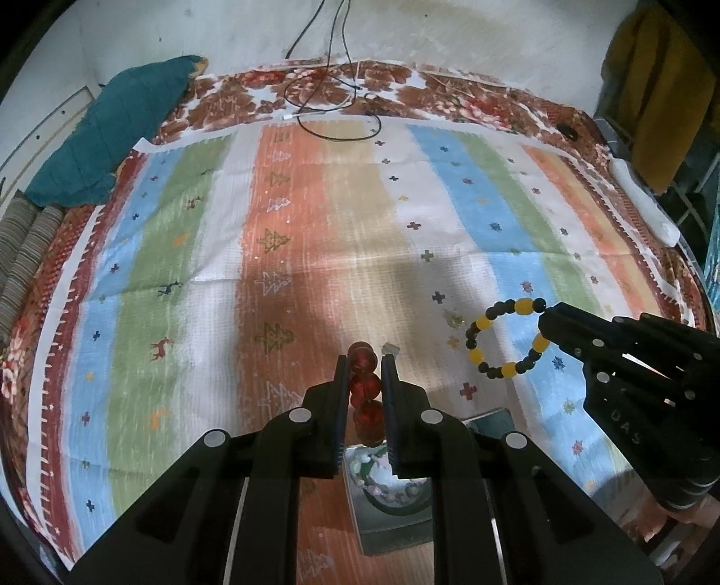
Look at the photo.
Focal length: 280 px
Query: Does the surface at (487, 187) or the surface at (399, 374) sit farther from the camera?
Result: surface at (487, 187)
Query: Does the surface at (195, 425) or the surface at (241, 242) sit farther from the camera?
Result: surface at (241, 242)
Query: Does the surface at (344, 403) or the surface at (347, 236) sit farther from the camera?
Result: surface at (347, 236)
Query: How far does the surface at (369, 74) lie from the point of view of this shot, in inches?
Result: 25.0
